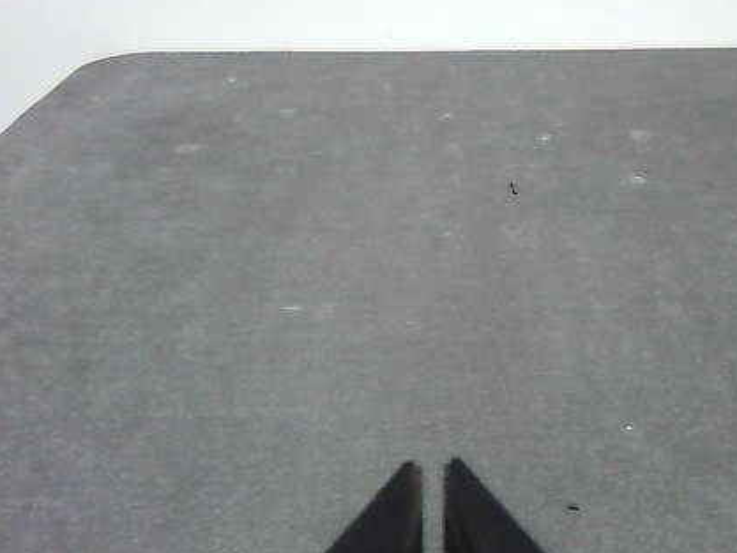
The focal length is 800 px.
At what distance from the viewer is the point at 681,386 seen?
0.316m

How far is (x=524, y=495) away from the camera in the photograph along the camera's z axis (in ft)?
0.893

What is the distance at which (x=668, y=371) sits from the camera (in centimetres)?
32.4

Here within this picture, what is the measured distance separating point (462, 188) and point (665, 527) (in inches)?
10.40

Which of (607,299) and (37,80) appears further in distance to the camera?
(37,80)

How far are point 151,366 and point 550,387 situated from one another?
0.168m

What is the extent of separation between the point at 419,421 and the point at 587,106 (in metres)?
0.362

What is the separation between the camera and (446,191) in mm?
478

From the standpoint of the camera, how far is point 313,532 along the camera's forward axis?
0.265 metres

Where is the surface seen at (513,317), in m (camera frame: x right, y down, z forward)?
(0.067, 0.019, 0.364)

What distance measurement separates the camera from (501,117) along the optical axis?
1.890 feet

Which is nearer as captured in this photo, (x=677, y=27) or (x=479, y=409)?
(x=479, y=409)

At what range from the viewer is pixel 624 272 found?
391 mm

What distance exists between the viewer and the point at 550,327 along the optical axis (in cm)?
35.4

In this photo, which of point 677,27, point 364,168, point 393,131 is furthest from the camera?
point 677,27

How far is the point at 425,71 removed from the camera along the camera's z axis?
0.669 metres

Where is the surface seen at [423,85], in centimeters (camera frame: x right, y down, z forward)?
(4.4, -15.2, 63.8)

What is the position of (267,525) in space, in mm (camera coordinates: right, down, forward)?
(-33, 83, 269)

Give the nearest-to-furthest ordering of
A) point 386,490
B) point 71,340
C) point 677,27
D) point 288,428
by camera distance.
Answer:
point 386,490 < point 288,428 < point 71,340 < point 677,27

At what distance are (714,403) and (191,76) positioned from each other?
0.512 m

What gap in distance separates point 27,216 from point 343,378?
0.794 ft

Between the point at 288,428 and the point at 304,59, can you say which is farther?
the point at 304,59

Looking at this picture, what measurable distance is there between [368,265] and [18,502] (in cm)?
19.1
